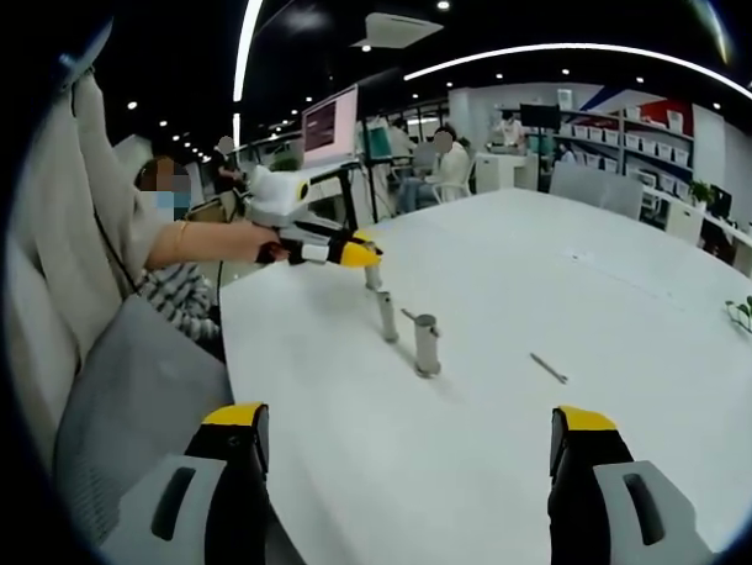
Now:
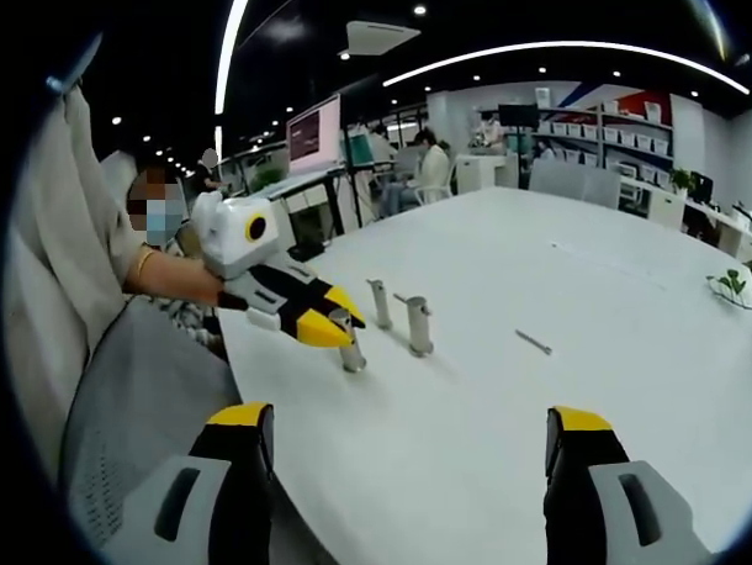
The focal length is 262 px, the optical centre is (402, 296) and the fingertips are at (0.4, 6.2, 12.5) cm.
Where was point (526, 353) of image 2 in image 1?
[539, 380]
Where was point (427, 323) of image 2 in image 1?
[435, 344]
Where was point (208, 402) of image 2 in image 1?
[203, 405]
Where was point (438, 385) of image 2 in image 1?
[444, 408]
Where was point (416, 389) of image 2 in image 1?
[419, 413]
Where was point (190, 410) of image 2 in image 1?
[184, 413]
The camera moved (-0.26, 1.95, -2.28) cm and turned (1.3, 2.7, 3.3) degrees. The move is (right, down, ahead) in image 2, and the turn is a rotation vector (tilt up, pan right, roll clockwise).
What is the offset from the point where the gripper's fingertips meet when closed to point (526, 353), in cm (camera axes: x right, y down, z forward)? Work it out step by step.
Match in image 1: (539, 380)
Lens distortion: too large to triangulate
Depth by eye ≈ 25.5 cm
Right of the camera ≈ 13.3 cm
Down from the camera ≈ 6.1 cm
Offset = (right, down, depth) − fingertips = (13.3, 6.1, 25.5) − (0.4, 6.2, 12.5) = (12.9, -0.1, 13.0) cm
Between the fingers? no
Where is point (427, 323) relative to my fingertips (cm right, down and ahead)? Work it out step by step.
Match in image 1: (435, 344)
Lens distortion: small
Corrected for the turn = (435, 344) rotated by (-1.3, -2.7, -3.3) degrees = (426, 348)
Shift in y = 348 − 323 = 25 px
Pixels from centre = 348 − 296 = 52 px
Depth = (focal length × move down − pixels from centre × move ahead) ÷ shift = (262 × 1.95 − 52 × (-2.28)) ÷ 25 = (510.9 − (-118.56)) ÷ 25 = 629.46 ÷ 25 = 25.2 cm
Right of the camera = (x − centre x) × depth ÷ focal length = (427 − 402) × 25.2 ÷ 262 = 2.4 cm
Down from the camera = (y − centre y) × depth ÷ focal length = (323 − 296) × 25.2 ÷ 262 = 2.6 cm
Offset = (right, down, depth) − fingertips = (2.4, 2.6, 25.2) − (0.4, 6.2, 12.5) = (2.0, -3.6, 12.7) cm
Between the fingers? no
